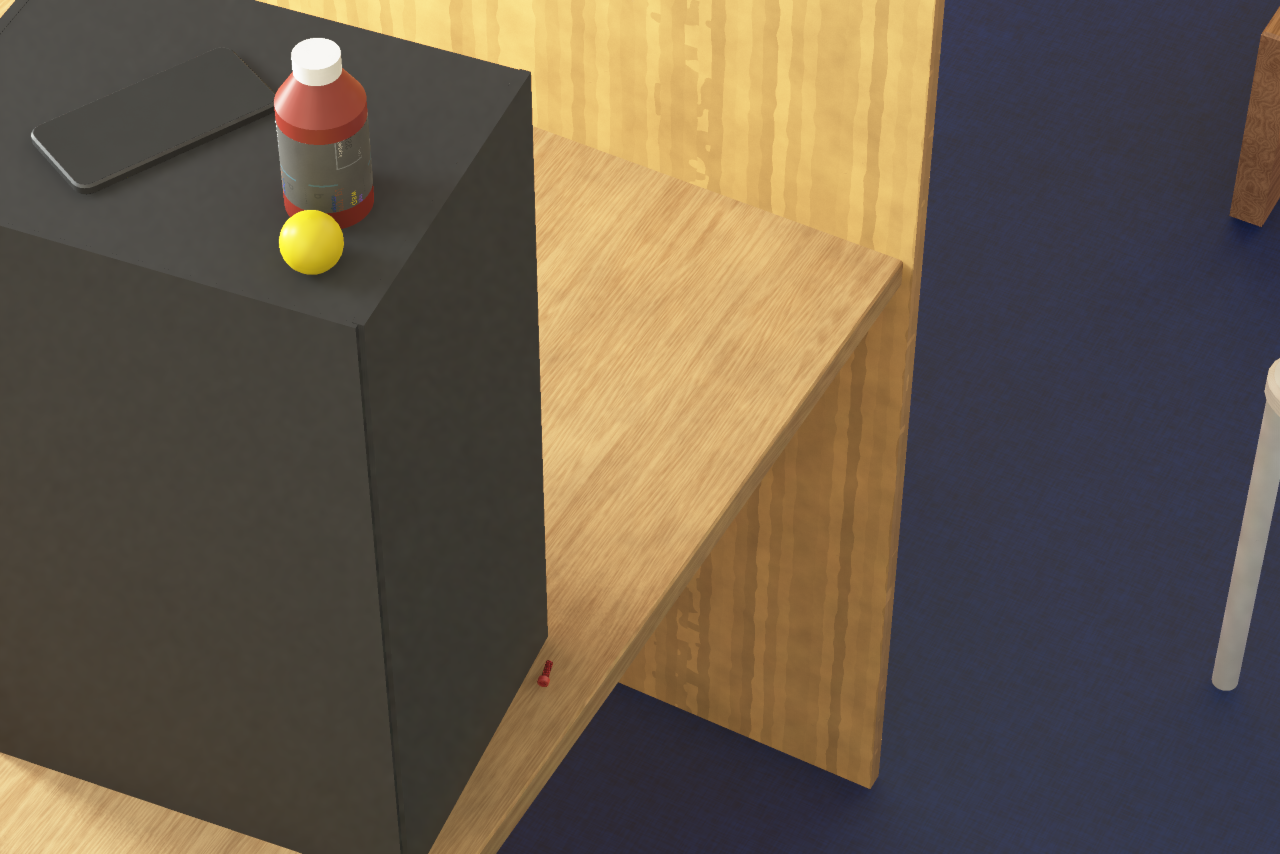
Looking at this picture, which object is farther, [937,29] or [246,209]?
[937,29]

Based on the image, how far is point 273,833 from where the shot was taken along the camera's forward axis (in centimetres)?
244.8

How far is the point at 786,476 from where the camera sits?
3169mm

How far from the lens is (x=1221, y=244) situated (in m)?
4.01

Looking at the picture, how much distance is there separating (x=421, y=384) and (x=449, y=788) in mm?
429

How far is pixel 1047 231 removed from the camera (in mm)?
4023

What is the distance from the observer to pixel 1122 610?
3602mm

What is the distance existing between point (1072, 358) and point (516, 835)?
93.9cm

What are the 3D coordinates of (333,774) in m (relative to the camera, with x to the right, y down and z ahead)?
(-0.219, 0.248, 2.363)

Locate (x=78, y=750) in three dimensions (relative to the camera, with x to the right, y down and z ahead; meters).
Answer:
(-0.420, 0.242, 2.473)

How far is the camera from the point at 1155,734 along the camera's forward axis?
348.3 centimetres

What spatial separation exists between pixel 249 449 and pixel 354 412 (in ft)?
0.34

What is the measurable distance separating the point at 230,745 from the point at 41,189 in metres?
0.48

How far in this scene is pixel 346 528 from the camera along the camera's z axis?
7.078 feet

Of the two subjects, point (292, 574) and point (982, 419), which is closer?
point (292, 574)

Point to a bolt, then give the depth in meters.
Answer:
(545, 674), 2.562 meters

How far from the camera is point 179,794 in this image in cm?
246.1

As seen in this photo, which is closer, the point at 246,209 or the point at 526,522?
the point at 246,209
